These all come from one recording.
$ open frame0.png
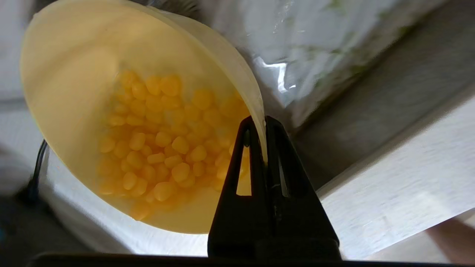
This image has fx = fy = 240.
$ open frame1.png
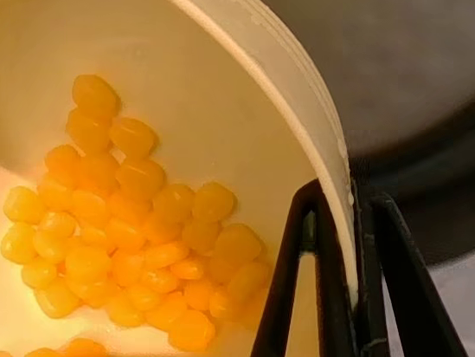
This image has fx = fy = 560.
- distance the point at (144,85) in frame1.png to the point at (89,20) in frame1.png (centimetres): 2.4
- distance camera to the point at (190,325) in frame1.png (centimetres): 18.7
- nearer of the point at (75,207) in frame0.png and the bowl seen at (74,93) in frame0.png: bowl seen at (74,93) in frame0.png
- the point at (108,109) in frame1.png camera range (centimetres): 18.6
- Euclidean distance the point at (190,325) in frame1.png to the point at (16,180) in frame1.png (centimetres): 8.1
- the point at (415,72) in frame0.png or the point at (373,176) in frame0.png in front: point at (373,176) in frame0.png
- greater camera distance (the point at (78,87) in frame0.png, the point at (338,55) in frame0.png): point at (338,55) in frame0.png
